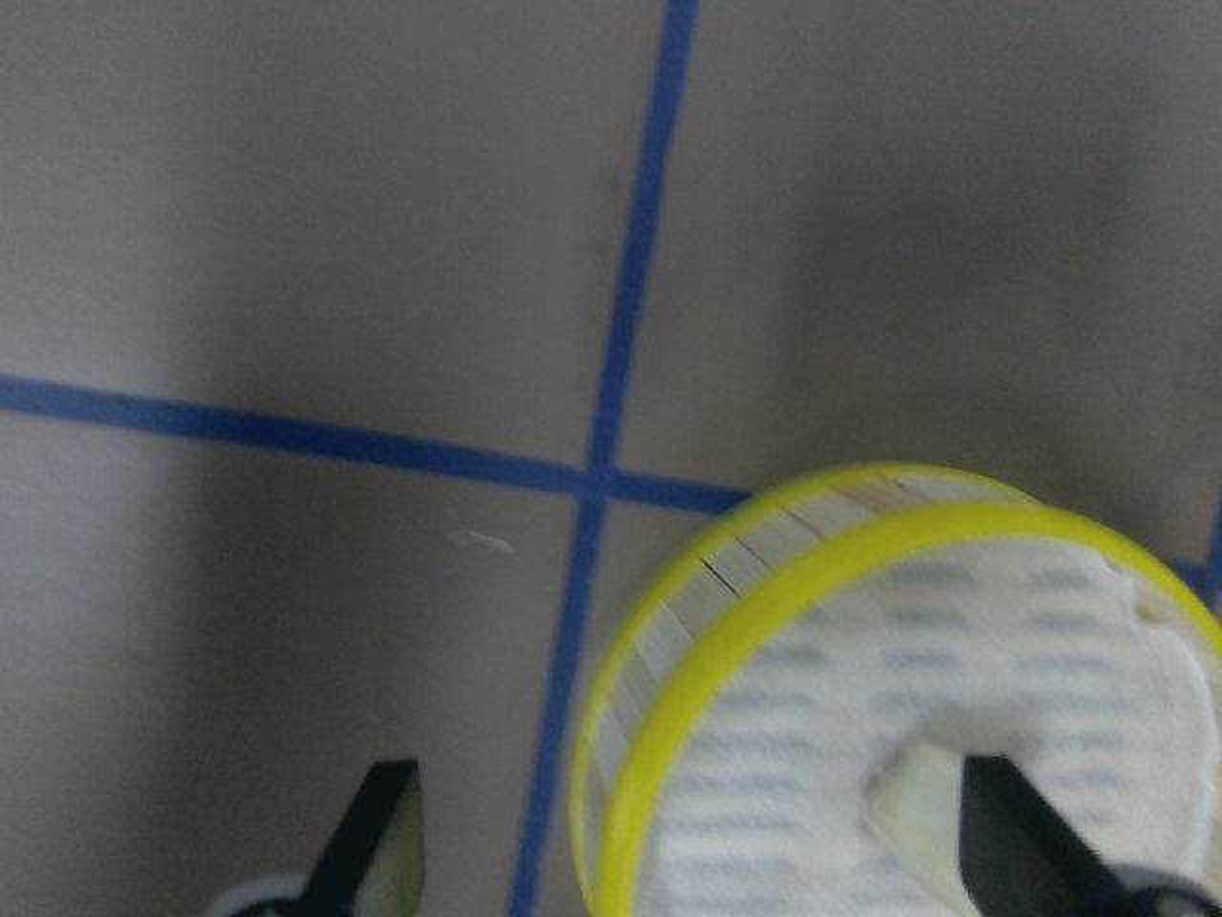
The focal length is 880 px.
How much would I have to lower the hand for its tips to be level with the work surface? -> 13.4 cm
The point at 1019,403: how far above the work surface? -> 0.0 cm
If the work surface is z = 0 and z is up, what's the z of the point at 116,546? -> 0.0 cm
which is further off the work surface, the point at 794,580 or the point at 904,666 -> The point at 794,580
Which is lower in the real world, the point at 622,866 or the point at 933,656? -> The point at 933,656
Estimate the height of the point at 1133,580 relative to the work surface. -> 4.4 cm
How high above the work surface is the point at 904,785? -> 3.7 cm
